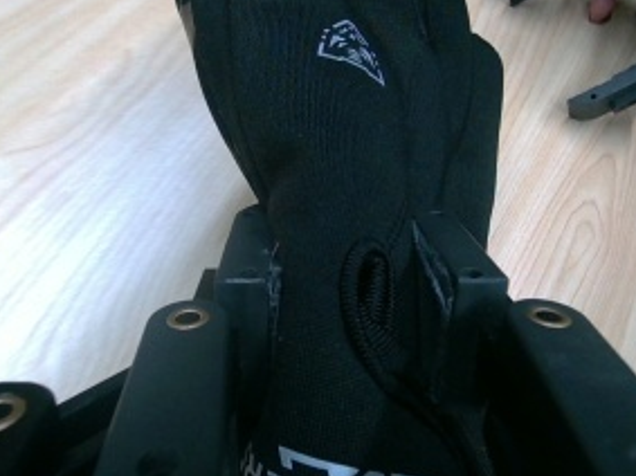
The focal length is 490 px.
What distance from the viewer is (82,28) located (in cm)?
23.6

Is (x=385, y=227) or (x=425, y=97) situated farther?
(x=425, y=97)

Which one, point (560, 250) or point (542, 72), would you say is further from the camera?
point (542, 72)

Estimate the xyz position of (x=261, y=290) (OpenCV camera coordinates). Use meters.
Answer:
(-0.010, 0.009, 0.083)

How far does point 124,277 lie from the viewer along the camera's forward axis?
0.19 m

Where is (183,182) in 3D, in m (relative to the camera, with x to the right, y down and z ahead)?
(-0.059, -0.024, 0.214)

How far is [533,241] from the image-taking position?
0.787ft

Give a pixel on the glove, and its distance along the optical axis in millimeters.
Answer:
(335,158), 100 millimeters

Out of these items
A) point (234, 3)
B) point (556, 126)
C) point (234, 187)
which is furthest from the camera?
point (556, 126)

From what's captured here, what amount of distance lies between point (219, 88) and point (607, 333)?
212 mm

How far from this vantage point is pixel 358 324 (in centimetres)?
9.0

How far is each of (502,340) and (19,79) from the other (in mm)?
233

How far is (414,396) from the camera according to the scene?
0.292ft

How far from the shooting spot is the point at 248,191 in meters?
0.22

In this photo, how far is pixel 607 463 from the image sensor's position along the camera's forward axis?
0.05m

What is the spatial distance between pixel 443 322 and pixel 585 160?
0.749 feet

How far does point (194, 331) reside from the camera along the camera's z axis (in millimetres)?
73

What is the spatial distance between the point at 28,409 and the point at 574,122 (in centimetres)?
29.8
